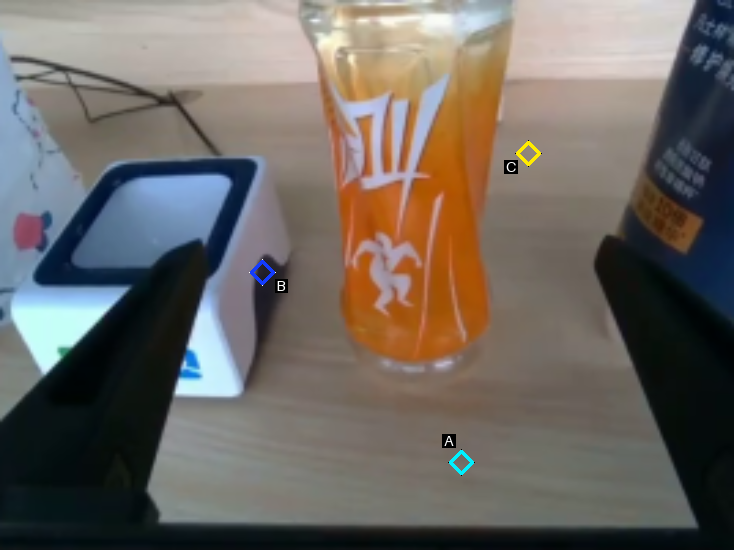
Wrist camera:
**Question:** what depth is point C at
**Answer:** 389 millimetres.

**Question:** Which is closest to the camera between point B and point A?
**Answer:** Point A.

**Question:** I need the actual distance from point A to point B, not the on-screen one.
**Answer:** 130 millimetres.

